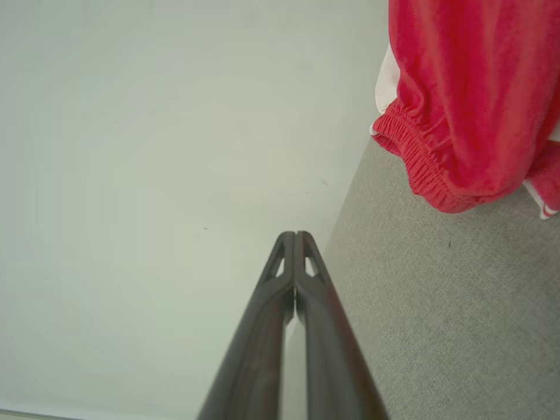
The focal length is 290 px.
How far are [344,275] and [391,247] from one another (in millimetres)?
119

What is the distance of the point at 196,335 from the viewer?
2.766ft

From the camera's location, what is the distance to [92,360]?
36.30 inches

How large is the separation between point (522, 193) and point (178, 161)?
1.922ft

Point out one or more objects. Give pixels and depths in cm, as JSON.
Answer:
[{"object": "garment", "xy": [492, 93], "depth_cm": 12.4}]

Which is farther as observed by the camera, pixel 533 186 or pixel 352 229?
pixel 352 229

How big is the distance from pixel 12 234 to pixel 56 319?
0.290 meters

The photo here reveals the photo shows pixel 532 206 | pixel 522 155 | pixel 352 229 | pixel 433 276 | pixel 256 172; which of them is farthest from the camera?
pixel 256 172

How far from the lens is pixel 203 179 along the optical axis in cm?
62.8

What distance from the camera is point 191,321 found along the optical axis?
819 millimetres

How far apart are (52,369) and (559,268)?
51.29 inches

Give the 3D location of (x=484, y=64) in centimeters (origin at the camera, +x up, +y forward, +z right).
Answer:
(7.0, 12.7, 9.7)

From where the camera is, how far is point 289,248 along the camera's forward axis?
96 mm

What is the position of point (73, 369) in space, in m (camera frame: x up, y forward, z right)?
(-0.515, 0.952, -0.664)

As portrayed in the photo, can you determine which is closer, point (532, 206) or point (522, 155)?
point (522, 155)

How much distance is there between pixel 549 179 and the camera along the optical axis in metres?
0.115

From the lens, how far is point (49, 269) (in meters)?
0.759

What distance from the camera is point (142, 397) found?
98.4 cm
